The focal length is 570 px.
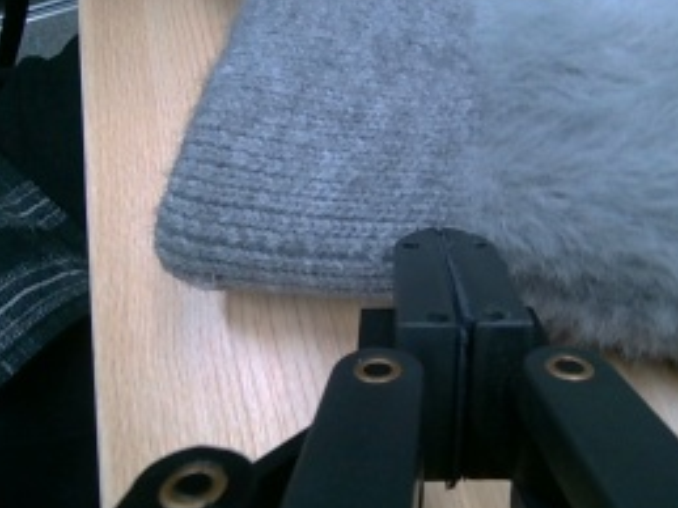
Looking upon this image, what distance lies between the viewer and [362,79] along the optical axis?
109 mm

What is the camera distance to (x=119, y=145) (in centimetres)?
16.1

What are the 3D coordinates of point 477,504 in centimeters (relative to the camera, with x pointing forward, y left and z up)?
(10.6, -2.6, -4.7)

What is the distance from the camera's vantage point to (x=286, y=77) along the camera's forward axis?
0.111 meters

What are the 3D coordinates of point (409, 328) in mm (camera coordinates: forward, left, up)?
(70, -9, -9)

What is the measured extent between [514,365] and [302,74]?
7.1 centimetres

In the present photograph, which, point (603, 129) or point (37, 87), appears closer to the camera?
point (603, 129)

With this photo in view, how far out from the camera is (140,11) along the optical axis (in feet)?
0.605

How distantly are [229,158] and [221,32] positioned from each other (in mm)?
91

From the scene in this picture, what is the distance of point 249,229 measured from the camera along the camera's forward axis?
0.308ft

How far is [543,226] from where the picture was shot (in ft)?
0.287

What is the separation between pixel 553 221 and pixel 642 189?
1.5 cm

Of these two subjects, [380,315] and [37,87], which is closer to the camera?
[380,315]

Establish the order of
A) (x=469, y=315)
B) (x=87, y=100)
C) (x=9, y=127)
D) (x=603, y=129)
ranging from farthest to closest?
(x=9, y=127) → (x=87, y=100) → (x=603, y=129) → (x=469, y=315)

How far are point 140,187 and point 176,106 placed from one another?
0.027m

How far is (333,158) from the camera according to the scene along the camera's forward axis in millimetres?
99

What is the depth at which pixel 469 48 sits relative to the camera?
0.113 metres

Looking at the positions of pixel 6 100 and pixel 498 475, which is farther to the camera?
pixel 6 100

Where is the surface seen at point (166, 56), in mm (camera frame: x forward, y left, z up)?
(174, 51, 59)

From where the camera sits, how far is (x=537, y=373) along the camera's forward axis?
6.3cm

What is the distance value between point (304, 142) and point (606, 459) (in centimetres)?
7.0

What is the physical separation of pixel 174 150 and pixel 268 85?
0.056m

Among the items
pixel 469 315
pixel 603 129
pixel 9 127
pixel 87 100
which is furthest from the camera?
pixel 9 127
